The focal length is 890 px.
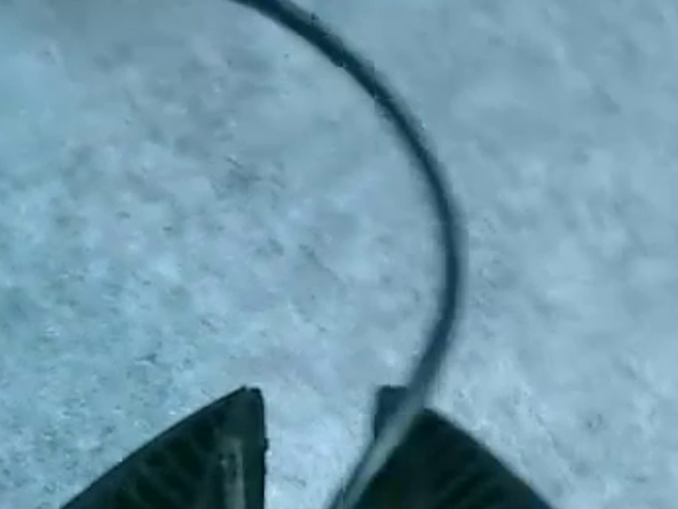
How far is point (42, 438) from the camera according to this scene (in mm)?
207

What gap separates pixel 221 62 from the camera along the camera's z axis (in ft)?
0.558

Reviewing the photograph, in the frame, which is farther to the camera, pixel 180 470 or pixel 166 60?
pixel 166 60

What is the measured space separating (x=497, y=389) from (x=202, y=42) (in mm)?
101

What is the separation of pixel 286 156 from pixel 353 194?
16mm

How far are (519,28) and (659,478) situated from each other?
116 millimetres

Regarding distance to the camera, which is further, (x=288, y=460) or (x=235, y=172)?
(x=288, y=460)

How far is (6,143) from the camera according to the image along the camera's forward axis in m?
0.177

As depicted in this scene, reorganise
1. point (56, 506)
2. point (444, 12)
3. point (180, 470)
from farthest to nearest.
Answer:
point (56, 506) → point (444, 12) → point (180, 470)

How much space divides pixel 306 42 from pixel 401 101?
0.022 metres

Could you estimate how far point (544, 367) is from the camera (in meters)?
0.201

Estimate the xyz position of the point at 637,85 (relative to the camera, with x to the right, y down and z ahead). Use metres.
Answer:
(0.058, -0.033, 0.173)

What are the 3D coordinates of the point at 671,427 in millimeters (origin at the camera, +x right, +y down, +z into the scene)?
(78, 40, 209)

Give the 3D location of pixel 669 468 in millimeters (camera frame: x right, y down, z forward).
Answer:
(79, 51, 215)

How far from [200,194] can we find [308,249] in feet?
0.083

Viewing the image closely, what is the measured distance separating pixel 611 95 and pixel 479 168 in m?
0.029

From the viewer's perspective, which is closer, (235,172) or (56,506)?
(235,172)

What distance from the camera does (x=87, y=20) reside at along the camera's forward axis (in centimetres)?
16.7

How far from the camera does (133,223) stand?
0.604 ft

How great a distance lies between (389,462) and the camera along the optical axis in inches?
4.48

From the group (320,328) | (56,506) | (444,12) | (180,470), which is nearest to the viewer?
(180,470)

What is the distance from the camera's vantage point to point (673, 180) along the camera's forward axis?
0.594ft

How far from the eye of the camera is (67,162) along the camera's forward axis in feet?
0.585
